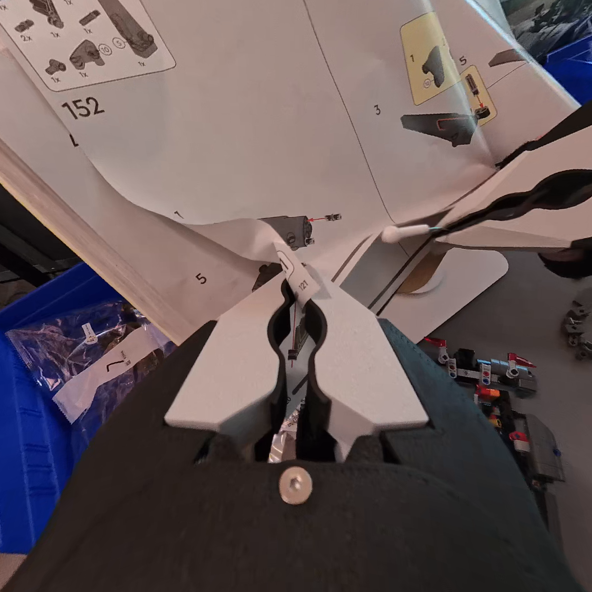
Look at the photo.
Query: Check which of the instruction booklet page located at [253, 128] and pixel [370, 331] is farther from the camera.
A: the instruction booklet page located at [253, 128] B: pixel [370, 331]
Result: A: the instruction booklet page located at [253, 128]
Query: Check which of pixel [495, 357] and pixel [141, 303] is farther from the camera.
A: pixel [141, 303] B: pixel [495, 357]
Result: B: pixel [495, 357]
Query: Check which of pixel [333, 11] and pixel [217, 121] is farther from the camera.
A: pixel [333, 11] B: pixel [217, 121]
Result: A: pixel [333, 11]
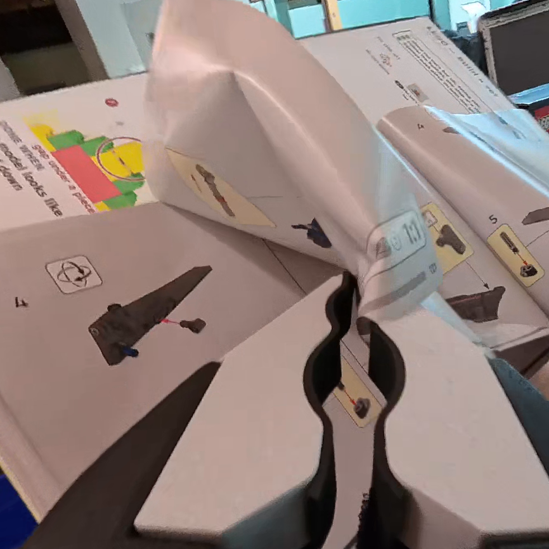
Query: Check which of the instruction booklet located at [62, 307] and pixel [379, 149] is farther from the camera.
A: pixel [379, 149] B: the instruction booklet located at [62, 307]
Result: B: the instruction booklet located at [62, 307]
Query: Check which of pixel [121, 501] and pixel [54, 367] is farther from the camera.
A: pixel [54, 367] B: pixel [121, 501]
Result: A: pixel [54, 367]
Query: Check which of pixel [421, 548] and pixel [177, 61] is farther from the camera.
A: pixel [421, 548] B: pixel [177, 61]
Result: B: pixel [177, 61]
